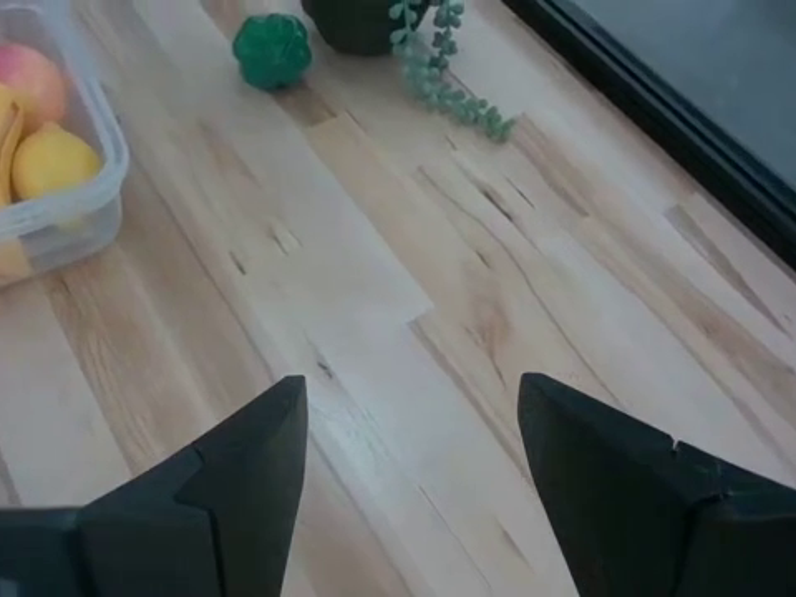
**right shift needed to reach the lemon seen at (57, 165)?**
no

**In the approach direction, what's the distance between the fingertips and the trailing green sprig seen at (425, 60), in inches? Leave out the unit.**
12.3

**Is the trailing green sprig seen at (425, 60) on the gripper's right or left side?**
right

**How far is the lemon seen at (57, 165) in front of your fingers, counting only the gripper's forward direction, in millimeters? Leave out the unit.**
177

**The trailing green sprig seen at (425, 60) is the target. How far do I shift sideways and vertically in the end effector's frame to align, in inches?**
1.2 to the right, 3.2 up

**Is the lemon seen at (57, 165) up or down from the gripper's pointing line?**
up

